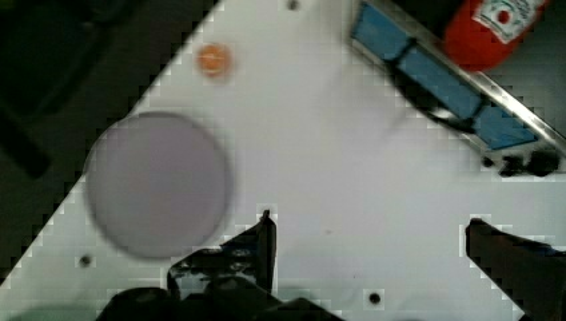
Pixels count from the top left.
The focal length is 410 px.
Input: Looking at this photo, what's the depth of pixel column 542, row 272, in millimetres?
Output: 122 millimetres
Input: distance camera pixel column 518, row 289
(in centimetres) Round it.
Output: 14 centimetres
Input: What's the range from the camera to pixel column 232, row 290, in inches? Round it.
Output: 4 inches
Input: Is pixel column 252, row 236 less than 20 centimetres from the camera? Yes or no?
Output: Yes
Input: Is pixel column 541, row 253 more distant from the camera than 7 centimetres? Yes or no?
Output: Yes
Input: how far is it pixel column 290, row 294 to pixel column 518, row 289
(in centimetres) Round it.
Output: 42 centimetres
